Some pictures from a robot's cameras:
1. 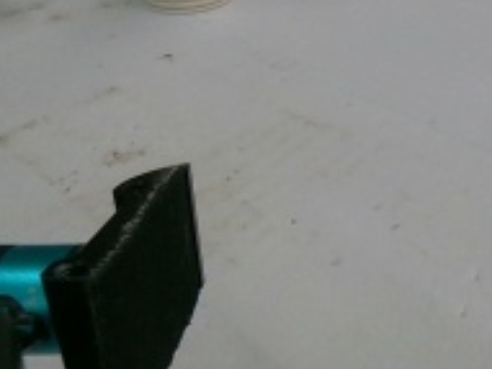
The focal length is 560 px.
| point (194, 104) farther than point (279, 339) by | 14.2 cm. |
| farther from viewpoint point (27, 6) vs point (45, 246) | Point (27, 6). |
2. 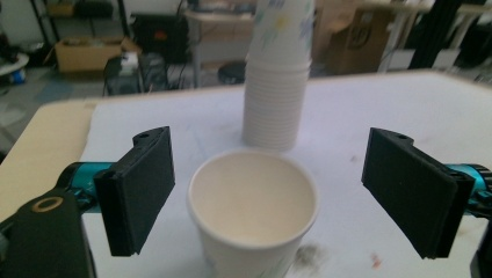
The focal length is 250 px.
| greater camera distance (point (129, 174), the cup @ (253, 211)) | The cup @ (253, 211). |
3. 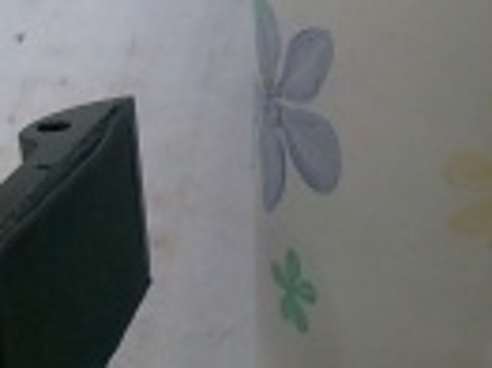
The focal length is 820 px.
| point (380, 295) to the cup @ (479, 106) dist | 3.1 cm. |
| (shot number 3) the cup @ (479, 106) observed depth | 7.3 cm. |
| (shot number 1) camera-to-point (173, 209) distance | 10.7 cm. |
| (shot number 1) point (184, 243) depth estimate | 11.1 cm. |
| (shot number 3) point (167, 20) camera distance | 23.5 cm. |
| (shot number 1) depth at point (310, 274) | 21.8 cm. |
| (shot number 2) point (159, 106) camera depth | 39.5 cm. |
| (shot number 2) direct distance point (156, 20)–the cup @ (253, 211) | 272.3 cm. |
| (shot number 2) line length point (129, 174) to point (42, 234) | 2.3 cm. |
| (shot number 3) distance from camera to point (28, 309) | 7.9 cm. |
